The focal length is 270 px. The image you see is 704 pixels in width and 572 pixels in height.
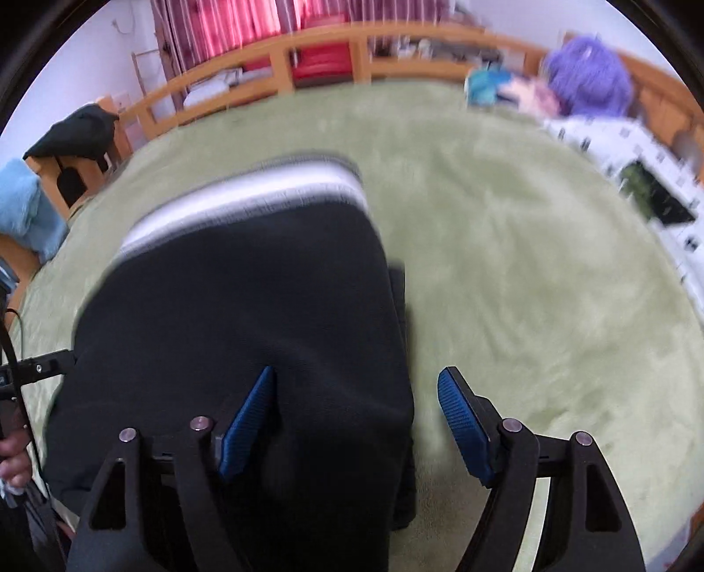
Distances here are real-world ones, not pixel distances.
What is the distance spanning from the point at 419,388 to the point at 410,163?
291 mm

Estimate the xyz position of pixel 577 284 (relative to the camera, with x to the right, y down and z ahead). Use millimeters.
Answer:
(198, -14, 184)

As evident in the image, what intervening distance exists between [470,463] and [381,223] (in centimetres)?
22.5

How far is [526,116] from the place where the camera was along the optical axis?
494 millimetres

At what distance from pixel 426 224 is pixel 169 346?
232 mm

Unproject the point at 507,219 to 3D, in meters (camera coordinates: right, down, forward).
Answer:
(0.158, -0.084, 0.242)

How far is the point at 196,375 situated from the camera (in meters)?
0.114

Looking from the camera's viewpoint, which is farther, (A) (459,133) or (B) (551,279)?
(A) (459,133)

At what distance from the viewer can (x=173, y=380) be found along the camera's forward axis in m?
0.112

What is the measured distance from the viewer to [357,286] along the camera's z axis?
137 mm

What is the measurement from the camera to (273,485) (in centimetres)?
8.3

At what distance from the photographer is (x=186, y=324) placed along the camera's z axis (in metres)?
0.126

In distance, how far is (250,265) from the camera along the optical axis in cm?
13.9

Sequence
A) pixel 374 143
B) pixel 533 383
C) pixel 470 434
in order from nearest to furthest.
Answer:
1. pixel 470 434
2. pixel 533 383
3. pixel 374 143

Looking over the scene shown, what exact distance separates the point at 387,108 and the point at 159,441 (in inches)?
26.75

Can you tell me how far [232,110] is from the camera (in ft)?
2.390

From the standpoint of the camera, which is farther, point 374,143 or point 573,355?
point 374,143

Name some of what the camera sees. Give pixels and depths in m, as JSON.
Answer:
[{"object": "pants", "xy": [242, 308], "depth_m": 0.130}, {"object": "bed cover", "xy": [528, 286], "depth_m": 0.190}]
